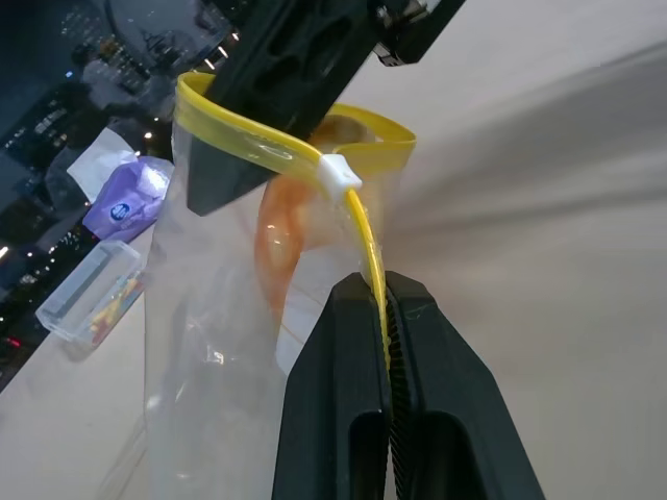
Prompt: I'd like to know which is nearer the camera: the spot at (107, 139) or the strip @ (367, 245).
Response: Going with the strip @ (367, 245).

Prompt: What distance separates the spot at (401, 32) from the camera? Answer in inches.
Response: Roughly 3.8 in from the viewpoint.

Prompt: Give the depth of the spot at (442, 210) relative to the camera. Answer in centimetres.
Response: Estimated at 18.8 cm.

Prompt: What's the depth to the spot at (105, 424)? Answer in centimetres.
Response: 25.2 cm or so.

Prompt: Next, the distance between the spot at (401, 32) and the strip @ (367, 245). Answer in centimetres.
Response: That's roughly 5.2 cm.

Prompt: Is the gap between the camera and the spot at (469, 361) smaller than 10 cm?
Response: yes

